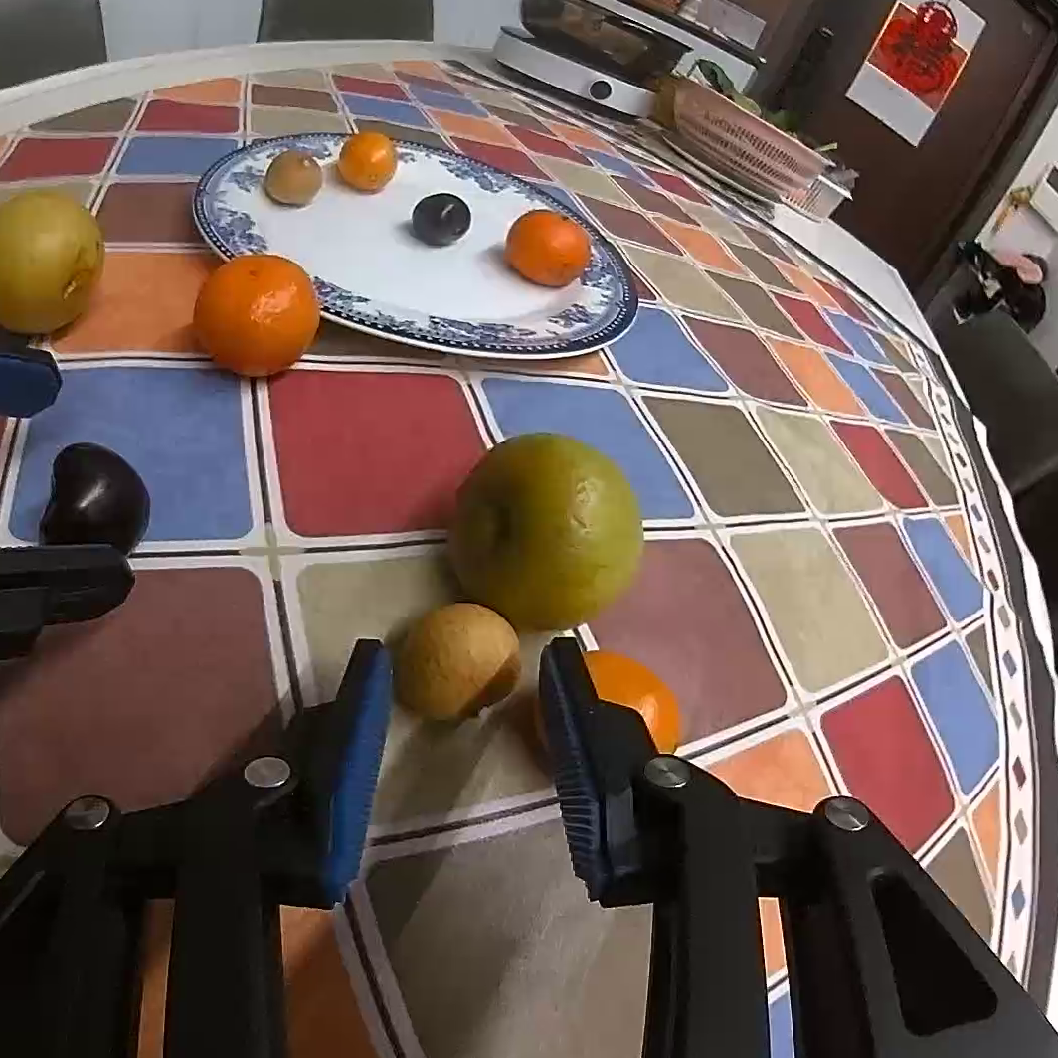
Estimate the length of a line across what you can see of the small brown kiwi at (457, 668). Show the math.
True size ≈ 2.7 cm
Edge pixels: (457, 603), (457, 723)
Size in pixels = 723 - 603 = 120 px
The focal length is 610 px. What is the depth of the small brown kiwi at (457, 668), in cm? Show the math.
Depth = focal length · true size / size in pixels = 610 · 2.7 / 120 = 13.7 cm
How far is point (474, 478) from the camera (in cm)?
15.4
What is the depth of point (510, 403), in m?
0.220
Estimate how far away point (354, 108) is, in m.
0.408
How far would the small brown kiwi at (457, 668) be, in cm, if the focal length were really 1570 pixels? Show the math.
Depth = focal length · true size / size in pixels = 1570 · 2.7 / 120 = 35.3 cm
